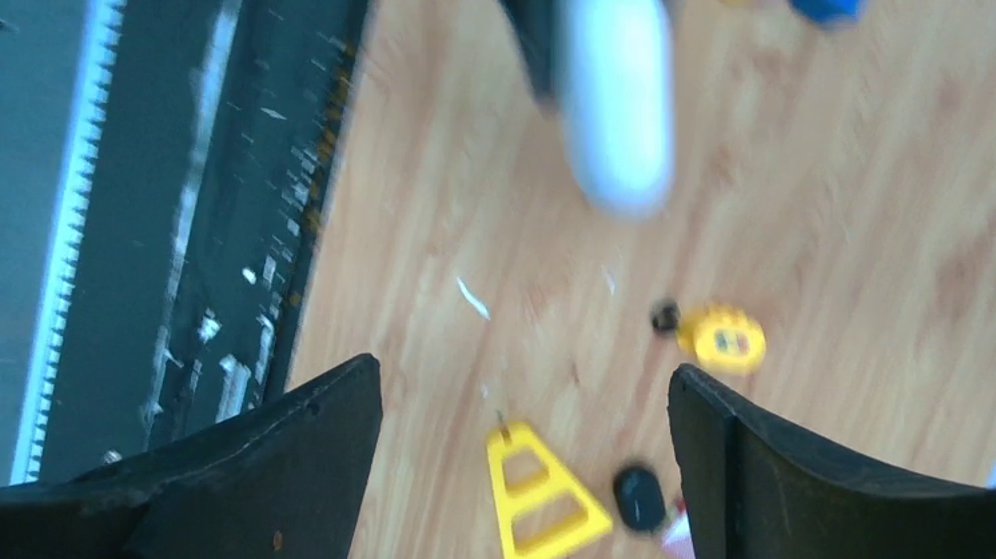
> How much reach is still needed along the approach axis to get level with the yellow block at 530,554?
Roughly 2.2 inches.
